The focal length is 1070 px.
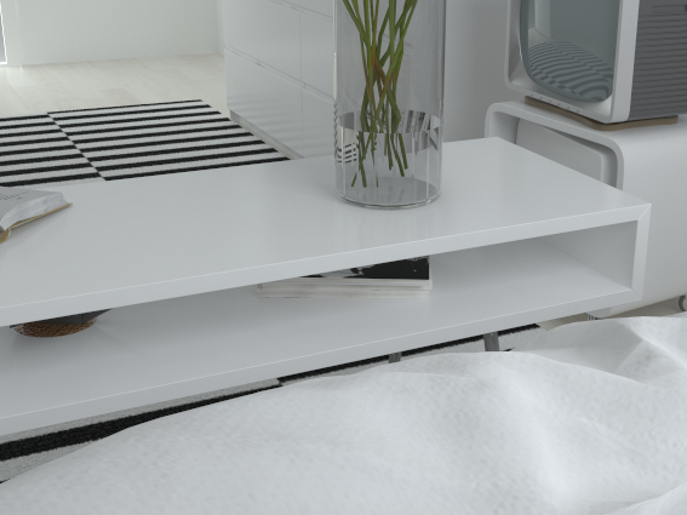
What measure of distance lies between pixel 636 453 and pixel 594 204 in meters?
1.34

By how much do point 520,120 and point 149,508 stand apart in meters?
2.35

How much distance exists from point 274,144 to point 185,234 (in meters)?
2.49

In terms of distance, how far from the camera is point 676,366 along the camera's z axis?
0.32 meters

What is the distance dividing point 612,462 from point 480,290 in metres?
1.36

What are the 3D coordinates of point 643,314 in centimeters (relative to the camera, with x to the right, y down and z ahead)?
(71, 13, 248)

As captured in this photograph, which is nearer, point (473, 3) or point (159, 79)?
point (473, 3)

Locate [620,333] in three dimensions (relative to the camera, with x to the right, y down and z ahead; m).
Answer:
(0.09, 0.03, 0.35)

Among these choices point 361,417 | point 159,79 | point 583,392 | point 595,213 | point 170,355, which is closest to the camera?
point 361,417

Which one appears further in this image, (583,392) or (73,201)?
(73,201)

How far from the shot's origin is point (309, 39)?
339 centimetres

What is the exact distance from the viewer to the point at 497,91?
288 cm

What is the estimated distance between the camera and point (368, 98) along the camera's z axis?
152cm

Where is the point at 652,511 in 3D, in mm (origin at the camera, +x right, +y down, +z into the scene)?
(75, 62, 256)

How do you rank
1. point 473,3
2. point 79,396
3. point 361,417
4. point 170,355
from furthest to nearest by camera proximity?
point 473,3 > point 170,355 > point 79,396 > point 361,417

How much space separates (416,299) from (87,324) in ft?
1.54

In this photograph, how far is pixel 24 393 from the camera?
1.35m

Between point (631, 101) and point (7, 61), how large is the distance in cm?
391

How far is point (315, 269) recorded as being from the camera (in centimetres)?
140

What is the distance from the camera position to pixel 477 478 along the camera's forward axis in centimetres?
26

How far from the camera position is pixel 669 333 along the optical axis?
13.7 inches

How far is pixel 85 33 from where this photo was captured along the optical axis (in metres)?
5.43
